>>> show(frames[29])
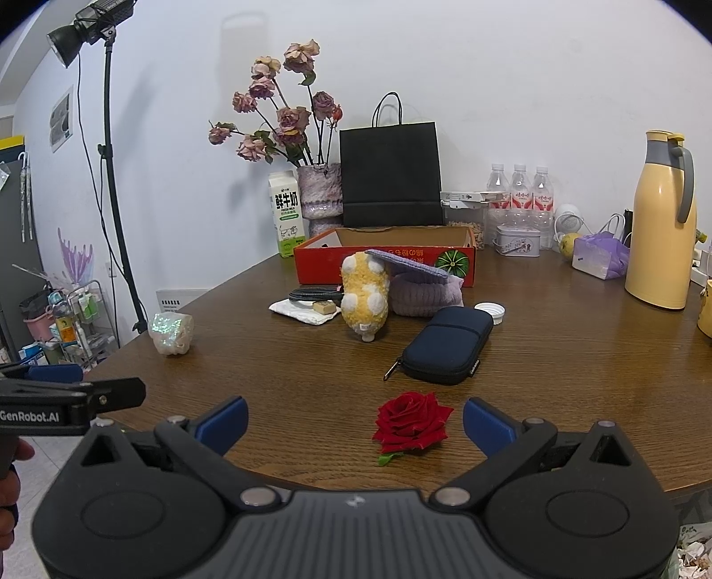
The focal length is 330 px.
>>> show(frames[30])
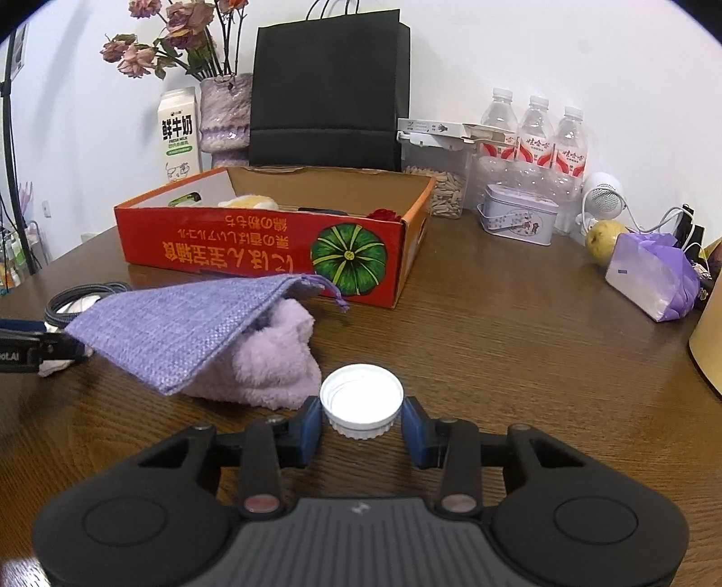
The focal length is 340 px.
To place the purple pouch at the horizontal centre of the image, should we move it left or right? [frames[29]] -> left
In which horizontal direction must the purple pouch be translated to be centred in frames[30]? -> right
